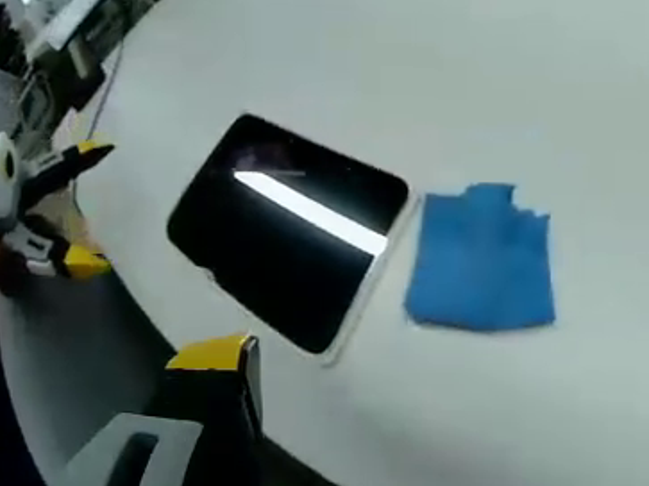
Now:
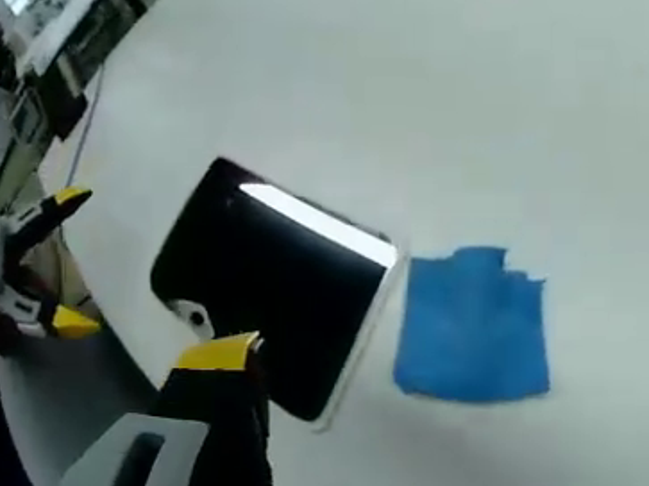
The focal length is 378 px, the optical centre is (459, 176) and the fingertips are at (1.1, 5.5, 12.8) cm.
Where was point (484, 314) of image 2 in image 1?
[494, 247]
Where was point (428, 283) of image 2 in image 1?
[441, 217]
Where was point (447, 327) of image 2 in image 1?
[459, 258]
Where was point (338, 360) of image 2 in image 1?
[350, 293]
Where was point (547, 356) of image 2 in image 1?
[553, 289]
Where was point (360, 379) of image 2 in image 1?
[371, 313]
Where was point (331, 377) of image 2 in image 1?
[340, 312]
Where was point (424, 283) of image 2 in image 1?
[438, 217]
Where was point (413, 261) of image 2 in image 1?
[428, 198]
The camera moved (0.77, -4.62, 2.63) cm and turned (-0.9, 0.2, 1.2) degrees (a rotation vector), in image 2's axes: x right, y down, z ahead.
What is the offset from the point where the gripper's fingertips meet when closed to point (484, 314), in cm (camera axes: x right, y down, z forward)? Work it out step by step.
Match in image 1: (494, 247)
Lens distortion: too large to triangulate
Depth ≈ 23.2 cm
Right of the camera ≈ 1.7 cm
Down from the camera ≈ 9.0 cm
From the fingertips = (right, down, depth) - fingertips = (1.7, 9.0, 23.2) - (1.1, 5.5, 12.8) = (0.6, 3.5, 10.4) cm
Is that point where the fingertips would close? no
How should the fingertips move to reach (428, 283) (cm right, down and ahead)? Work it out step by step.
Match in image 1: (441, 217)
Lens distortion: small
Corrected for the turn = (441, 217) rotated by (0.9, -0.2, -1.2) degrees = (441, 211)
Disparity in y = 211 - 283 = -72 px
Pixels from centre = 211 - 176 = 35 px
Depth = (focal length * move down - pixels from centre * move ahead) / disparity = (378 * (-4.62) - 35 * 2.63) / (-72) = (-1746.36 - 92.05) / (-72) = -1838.41 / (-72) = 25.5 cm
Right of the camera ≈ -2.2 cm
Down from the camera ≈ 7.5 cm
From the fingertips = (right, down, depth) - fingertips = (-2.2, 7.5, 25.5) - (1.1, 5.5, 12.8) = (-3.3, 2.0, 12.7) cm
Is that point where the fingertips would close? no
